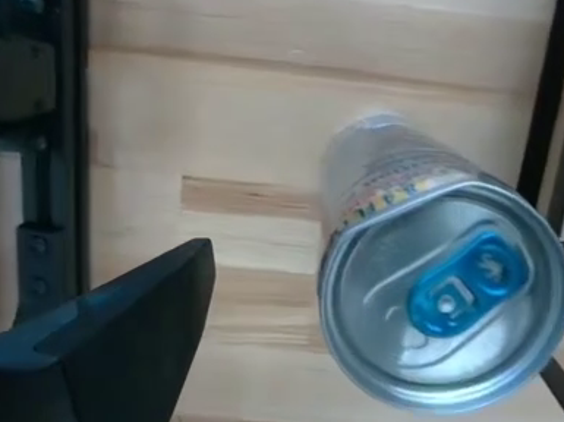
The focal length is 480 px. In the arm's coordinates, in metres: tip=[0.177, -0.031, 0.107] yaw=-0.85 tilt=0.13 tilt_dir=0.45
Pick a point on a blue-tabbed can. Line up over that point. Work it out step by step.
Blue-tabbed can: pixel (443, 293)
Going straight down, the gripper lands at: (384, 259)
Offset right in the picture ≈ 0.009 m
Offset up in the picture ≈ -0.002 m
Picture right, in the arm's axes = (cos(yaw), sin(yaw)) = (cos(-0.85), sin(-0.85)) = (0.660, -0.751)
Picture up, in the arm's axes = (-sin(yaw), cos(yaw)) = (0.751, 0.660)
Move = offset right × picture right + offset up × picture up = 0.009 × (0.660, -0.751) + (-0.002) × (0.751, 0.660) = (0.004, -0.008) m
Target = tip + move = (0.177, -0.031) + (0.004, -0.008) = (0.181, -0.039) m
Distance to move = √(0.004² + (-0.008)²) = 0.009 m
Lined up to begin with (within 0.02 m)? 0.009 < 0.02, so yes
